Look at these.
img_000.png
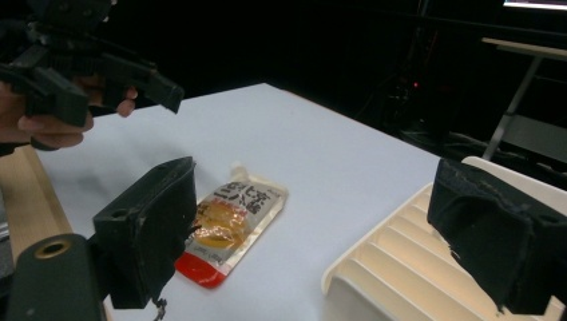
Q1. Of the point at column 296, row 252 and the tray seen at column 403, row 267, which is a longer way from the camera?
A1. Between the point at column 296, row 252 and the tray seen at column 403, row 267, the one lying at greater depth is the point at column 296, row 252.

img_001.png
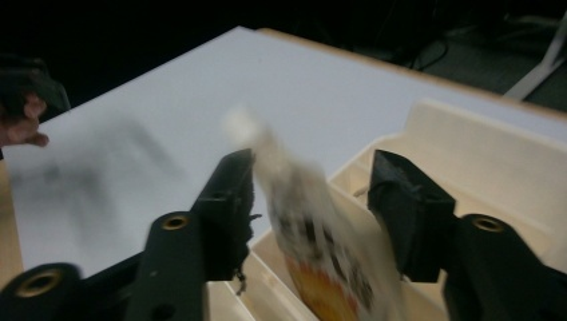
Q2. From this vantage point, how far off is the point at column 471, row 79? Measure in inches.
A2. The camera is separated from the point at column 471, row 79 by 57.6 inches.

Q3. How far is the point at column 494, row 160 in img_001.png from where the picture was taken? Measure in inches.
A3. The distance from the camera to the point at column 494, row 160 in img_001.png is 8.0 inches.

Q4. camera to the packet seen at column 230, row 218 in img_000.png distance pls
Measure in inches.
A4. The packet seen at column 230, row 218 in img_000.png has a depth from the camera of 12.4 inches.

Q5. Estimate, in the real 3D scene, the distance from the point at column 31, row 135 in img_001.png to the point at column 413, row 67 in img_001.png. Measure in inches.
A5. Measured in 3D, the distance from the point at column 31, row 135 in img_001.png to the point at column 413, row 67 in img_001.png is 68.2 inches.

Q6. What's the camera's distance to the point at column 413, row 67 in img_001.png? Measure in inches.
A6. The point at column 413, row 67 in img_001.png is at a depth of 64.2 inches.

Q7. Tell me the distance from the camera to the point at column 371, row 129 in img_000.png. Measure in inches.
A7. The point at column 371, row 129 in img_000.png lies at roughly 22.7 inches from the camera.

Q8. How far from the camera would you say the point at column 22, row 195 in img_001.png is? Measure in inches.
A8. The depth at the point at column 22, row 195 in img_001.png is 15.2 inches.

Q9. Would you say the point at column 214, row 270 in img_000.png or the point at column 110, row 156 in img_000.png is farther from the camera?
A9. Of the point at column 214, row 270 in img_000.png and the point at column 110, row 156 in img_000.png, the one with the larger depth is the point at column 110, row 156 in img_000.png.

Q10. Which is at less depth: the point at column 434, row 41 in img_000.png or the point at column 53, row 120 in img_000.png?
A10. Between the point at column 434, row 41 in img_000.png and the point at column 53, row 120 in img_000.png, the one that comes first in depth is the point at column 53, row 120 in img_000.png.

